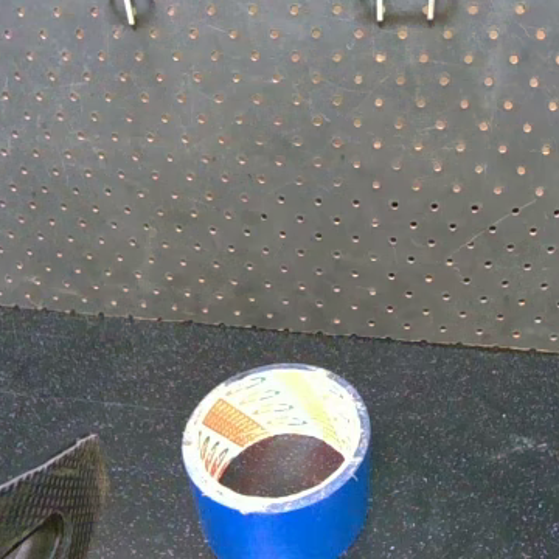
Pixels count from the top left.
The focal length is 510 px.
Ignoring sideways offset, the blue tape roll @ x=278, y=460 is ahead of the fingertips along the tool axis by 5 inches.
The up/down offset of the blue tape roll @ x=278, y=460 from the tool axis, in the gripper's own frame, is 6 inches down.
The blue tape roll @ x=278, y=460 lies to the gripper's left.
